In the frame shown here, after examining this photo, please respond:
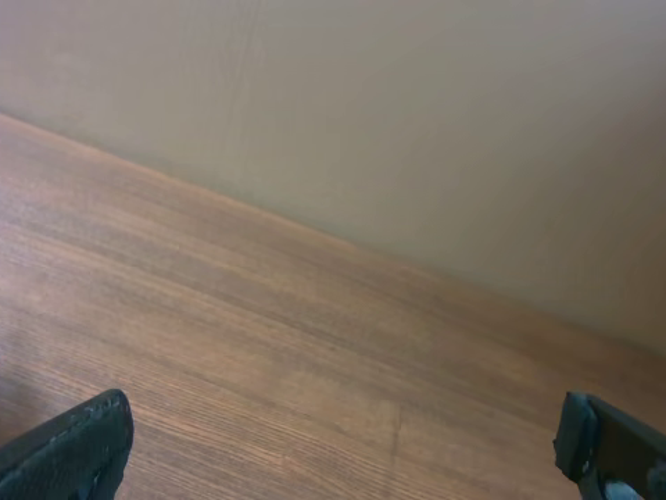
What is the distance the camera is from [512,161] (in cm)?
56.9

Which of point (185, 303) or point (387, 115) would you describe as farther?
point (387, 115)

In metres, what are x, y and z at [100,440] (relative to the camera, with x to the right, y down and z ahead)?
(-0.043, 0.035, 0.084)

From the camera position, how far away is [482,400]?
0.413 meters

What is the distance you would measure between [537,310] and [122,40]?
66.6cm

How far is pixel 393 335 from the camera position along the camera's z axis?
1.520ft

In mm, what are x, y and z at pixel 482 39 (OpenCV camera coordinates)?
(176, -248, 519)

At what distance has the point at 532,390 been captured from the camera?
0.452 metres

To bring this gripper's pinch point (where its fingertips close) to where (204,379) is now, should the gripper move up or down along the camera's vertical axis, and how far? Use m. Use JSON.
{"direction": "down", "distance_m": 0.061}

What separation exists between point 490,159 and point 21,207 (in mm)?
530

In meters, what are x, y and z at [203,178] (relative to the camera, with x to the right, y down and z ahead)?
(-0.182, -0.101, 0.643)

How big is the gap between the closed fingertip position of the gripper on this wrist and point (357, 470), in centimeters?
24.2

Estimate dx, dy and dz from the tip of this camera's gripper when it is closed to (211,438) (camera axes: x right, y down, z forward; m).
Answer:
(-0.082, 0.087, 0.200)

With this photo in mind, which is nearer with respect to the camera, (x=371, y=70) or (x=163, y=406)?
(x=163, y=406)

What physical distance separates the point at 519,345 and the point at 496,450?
0.641 feet

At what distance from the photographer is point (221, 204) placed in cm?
60.6

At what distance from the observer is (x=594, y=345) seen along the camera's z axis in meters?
0.588

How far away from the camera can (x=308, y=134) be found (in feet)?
1.953

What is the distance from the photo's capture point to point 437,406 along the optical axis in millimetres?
389

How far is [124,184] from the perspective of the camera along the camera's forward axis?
570 mm

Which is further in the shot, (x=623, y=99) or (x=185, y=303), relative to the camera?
(x=623, y=99)

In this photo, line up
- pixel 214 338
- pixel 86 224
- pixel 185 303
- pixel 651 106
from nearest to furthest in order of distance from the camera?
pixel 214 338 → pixel 185 303 → pixel 86 224 → pixel 651 106

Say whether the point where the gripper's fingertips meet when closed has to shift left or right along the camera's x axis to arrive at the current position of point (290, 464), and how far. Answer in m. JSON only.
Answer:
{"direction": "left", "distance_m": 0.031}

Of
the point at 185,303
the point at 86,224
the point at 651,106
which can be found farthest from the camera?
the point at 651,106

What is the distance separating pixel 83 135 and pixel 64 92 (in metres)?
0.059

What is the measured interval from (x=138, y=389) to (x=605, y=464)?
0.299 metres

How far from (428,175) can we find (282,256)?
0.221 meters
